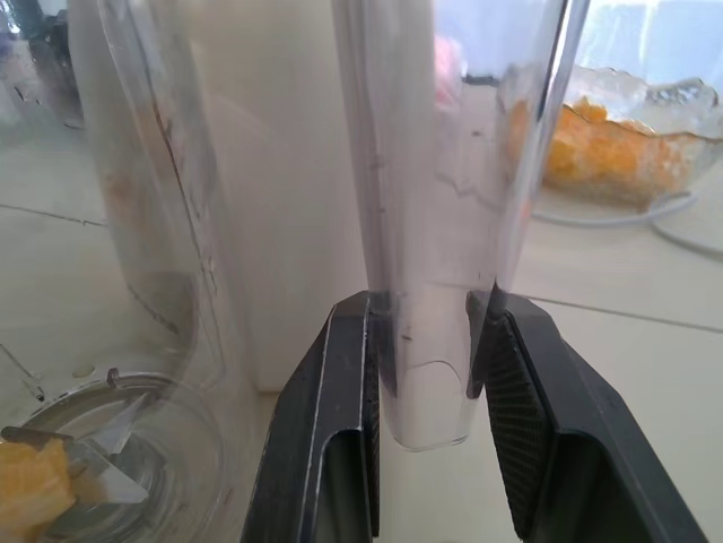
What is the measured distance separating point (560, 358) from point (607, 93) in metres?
0.41

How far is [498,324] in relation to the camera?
7.1cm

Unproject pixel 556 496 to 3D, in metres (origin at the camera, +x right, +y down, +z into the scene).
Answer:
(0.028, 0.032, 0.062)

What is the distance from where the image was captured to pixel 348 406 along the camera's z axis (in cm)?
6.1

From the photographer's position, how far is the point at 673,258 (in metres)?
0.28

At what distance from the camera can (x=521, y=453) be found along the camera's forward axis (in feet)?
0.22

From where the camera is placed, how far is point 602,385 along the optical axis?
0.07 metres

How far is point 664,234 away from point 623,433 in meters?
0.30

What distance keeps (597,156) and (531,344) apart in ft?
0.97

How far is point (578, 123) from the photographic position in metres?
0.31

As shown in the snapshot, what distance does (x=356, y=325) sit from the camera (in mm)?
75

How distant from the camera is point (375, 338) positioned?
0.244ft

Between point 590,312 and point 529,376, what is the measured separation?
0.642 feet

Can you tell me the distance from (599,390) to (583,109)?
13.68 inches

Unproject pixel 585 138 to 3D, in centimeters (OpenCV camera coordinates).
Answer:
(16.0, -9.2, 31.1)

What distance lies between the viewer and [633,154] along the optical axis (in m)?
0.30

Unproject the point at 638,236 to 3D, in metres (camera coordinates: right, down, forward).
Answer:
(0.188, -0.022, 0.296)
